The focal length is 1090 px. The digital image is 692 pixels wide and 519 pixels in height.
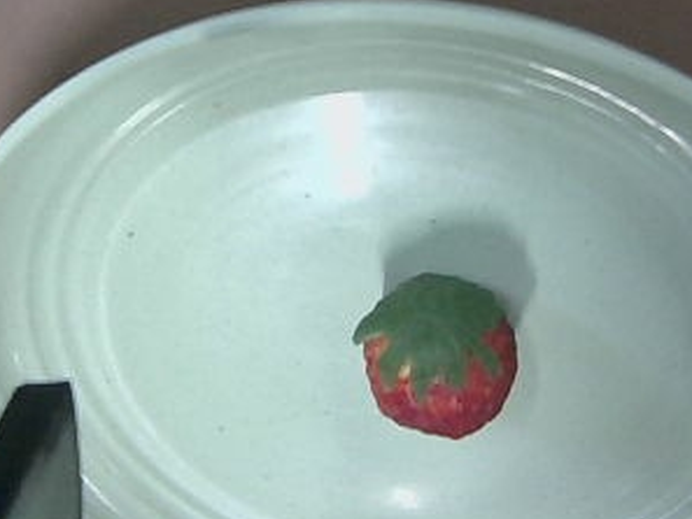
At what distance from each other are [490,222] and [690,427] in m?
0.067

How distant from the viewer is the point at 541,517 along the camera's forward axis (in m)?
0.265

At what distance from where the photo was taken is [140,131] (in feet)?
0.662

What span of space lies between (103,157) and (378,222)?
5.5cm

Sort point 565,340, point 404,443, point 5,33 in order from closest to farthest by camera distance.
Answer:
1. point 5,33
2. point 565,340
3. point 404,443

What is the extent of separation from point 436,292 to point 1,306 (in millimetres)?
93

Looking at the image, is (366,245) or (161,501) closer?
(366,245)

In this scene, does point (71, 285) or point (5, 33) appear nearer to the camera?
point (5, 33)

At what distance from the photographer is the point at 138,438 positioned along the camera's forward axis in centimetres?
26.4

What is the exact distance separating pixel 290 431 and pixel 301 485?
0.060ft

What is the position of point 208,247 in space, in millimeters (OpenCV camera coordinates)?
(-28, -2, 226)

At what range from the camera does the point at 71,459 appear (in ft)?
0.464

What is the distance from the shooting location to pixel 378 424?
0.255 meters

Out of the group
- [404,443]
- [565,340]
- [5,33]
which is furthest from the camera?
[404,443]

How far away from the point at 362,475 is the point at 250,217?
0.079 m

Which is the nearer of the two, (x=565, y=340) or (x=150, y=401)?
(x=565, y=340)

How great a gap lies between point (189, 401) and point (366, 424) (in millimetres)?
41

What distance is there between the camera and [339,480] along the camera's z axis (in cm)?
26.9

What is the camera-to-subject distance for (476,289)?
218 mm

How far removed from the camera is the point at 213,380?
0.826 ft

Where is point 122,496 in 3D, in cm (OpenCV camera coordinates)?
(-5.5, 5.7, 27.2)

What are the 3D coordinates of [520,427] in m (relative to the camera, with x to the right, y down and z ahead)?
(0.039, 0.037, 0.249)

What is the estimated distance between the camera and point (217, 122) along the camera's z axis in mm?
201
